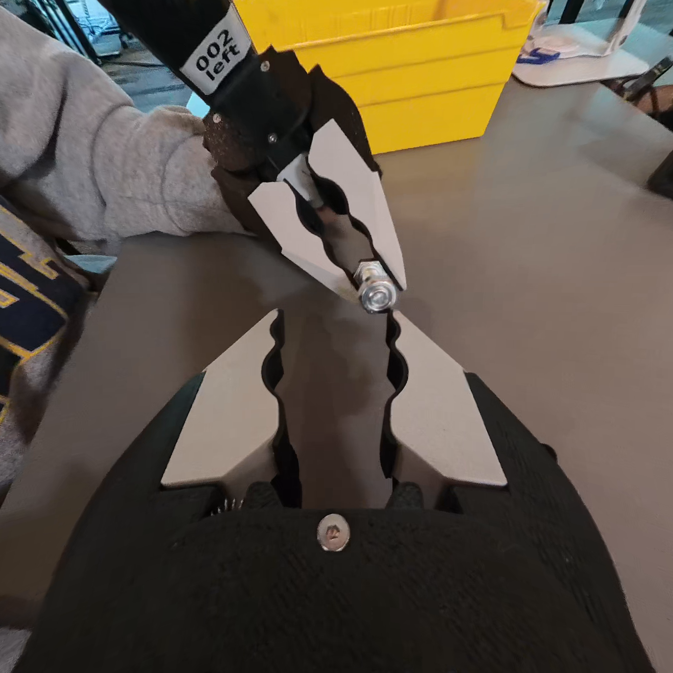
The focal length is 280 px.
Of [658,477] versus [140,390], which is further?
[140,390]

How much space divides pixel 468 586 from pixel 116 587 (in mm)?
57

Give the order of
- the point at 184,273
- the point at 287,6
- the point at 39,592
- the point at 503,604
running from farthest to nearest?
the point at 287,6
the point at 184,273
the point at 39,592
the point at 503,604

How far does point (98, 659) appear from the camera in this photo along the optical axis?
0.123 ft

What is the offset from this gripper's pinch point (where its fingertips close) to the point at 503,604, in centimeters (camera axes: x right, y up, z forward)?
(2.5, -5.3, -11.1)

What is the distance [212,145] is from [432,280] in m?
0.177

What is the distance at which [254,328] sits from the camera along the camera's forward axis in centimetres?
11.7

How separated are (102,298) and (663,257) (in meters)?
0.452

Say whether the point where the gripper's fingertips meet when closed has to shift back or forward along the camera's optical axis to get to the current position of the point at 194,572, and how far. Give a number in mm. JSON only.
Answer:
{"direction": "back", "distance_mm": 108}

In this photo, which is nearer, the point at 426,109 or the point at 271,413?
the point at 271,413

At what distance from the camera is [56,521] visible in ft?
0.506

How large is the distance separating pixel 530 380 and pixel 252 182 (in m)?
0.211

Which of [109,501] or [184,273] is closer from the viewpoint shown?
[109,501]

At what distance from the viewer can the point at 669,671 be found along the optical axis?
111mm

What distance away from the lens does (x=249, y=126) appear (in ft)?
0.550

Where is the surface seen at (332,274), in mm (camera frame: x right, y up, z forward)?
(-2, 35, 160)

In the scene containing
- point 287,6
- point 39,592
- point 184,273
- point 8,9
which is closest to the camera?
point 39,592

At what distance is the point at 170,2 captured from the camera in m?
0.114

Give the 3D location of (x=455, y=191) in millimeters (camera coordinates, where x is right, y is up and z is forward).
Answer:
(118, 144, 280)

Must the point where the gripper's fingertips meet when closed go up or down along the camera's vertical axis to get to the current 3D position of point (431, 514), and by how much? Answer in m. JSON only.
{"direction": "down", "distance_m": 0.046}

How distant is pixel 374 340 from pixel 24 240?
0.864 feet

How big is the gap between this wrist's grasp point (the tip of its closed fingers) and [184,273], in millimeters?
169

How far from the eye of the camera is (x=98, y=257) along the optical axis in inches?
12.53

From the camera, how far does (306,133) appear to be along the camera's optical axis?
16.6 centimetres

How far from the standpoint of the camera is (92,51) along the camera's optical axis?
8.878 ft

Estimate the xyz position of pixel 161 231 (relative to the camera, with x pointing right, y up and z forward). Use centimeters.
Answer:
(-16.4, 9.9, 26.5)

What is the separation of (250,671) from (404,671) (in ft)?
0.066
